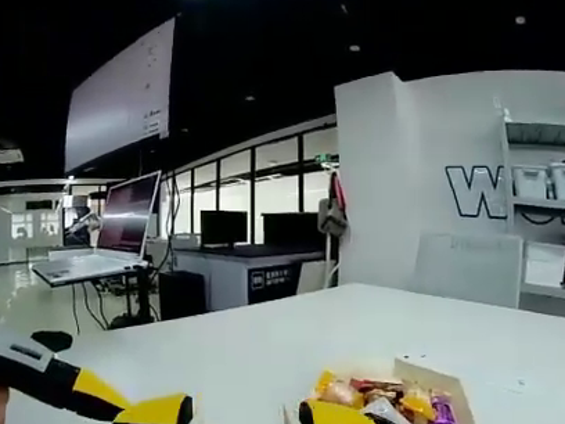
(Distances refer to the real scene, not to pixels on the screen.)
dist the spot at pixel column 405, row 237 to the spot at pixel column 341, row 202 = 69 cm
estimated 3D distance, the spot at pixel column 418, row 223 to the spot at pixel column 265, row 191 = 257 cm
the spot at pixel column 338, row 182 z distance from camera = 282 cm
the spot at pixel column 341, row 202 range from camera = 279 cm
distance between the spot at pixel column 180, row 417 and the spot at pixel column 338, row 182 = 284 cm
